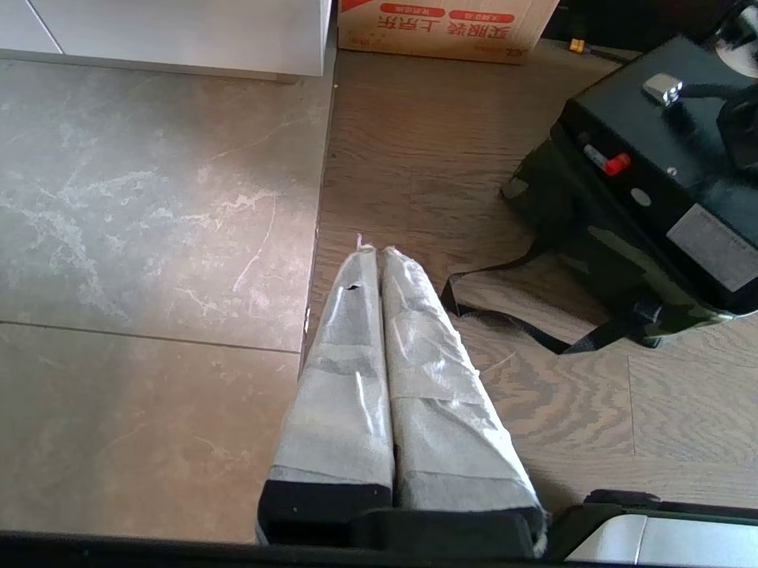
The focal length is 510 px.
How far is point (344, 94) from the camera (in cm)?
79.3
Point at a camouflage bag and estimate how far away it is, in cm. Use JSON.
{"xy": [557, 229], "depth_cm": 61.0}
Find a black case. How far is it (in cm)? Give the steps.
Position in the image: (692, 173)
Opposite edges: (599, 81), (731, 318)
Size in pixels = √((731 - 599)² + (318 - 81)²) = 271 px
Physical size ≈ 29.8 cm
Depth = focal length × physical size / size in pixels = 510 × 29.8 / 271 = 56.1 cm
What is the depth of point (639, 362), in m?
0.676
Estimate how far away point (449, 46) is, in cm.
78.5
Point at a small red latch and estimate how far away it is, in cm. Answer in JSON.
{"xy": [614, 162], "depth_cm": 55.7}
